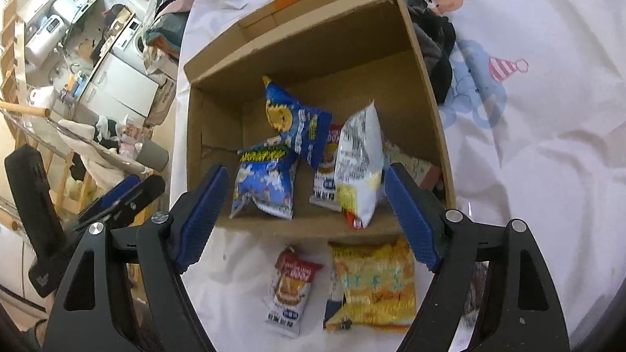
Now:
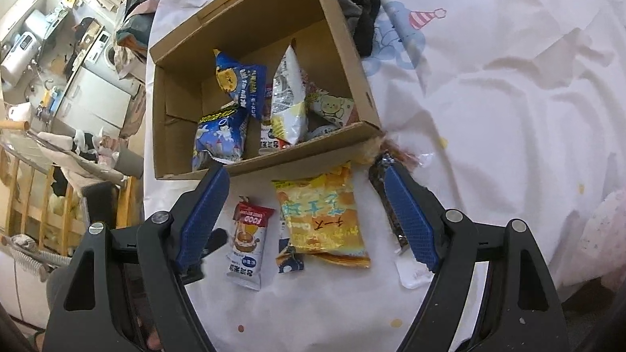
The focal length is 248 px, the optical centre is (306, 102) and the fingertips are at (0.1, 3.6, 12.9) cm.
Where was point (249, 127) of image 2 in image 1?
[300, 168]
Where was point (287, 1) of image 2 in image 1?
[359, 30]
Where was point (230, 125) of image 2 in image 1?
[280, 170]
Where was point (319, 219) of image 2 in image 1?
[379, 293]
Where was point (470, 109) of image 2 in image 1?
[541, 185]
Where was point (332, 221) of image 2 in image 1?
[392, 295]
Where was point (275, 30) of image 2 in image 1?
[339, 61]
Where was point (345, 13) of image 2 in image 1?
[423, 51]
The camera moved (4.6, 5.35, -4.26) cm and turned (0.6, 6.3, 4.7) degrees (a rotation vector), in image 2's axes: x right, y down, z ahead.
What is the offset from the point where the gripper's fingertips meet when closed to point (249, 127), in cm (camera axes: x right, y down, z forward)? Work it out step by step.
In image 1: (300, 168)
Lens distortion: small
With the camera's turn undone = (300, 168) rotated by (-0.6, -6.3, -4.7) degrees = (278, 173)
Shift in y = 173 − 127 = 46 px
Pixels from centre = 173 − 102 = 71 px
Depth = (focal length × move down − pixels from centre × move ahead) / shift = (248 × 5.35 − 71 × (-4.26)) / 46 = (1326.8 − (-302.46)) / 46 = 1629.26 / 46 = 35.4 cm
Right of the camera ≈ -8.3 cm
Down from the camera ≈ 3.7 cm
Offset = (right, down, depth) − fingertips = (-8.3, 3.7, 35.4) − (0.1, 3.6, 12.9) = (-8.4, 0.1, 22.5) cm
Between the fingers? no
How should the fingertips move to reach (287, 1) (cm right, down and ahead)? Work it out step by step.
In image 1: (359, 30)
Lens distortion: too large to triangulate
Depth ≈ 28.5 cm
Right of the camera ≈ -2.3 cm
Down from the camera ≈ -12.4 cm
Offset = (right, down, depth) − fingertips = (-2.3, -12.4, 28.5) − (0.1, 3.6, 12.9) = (-2.4, -16.0, 15.6) cm
Between the fingers? no
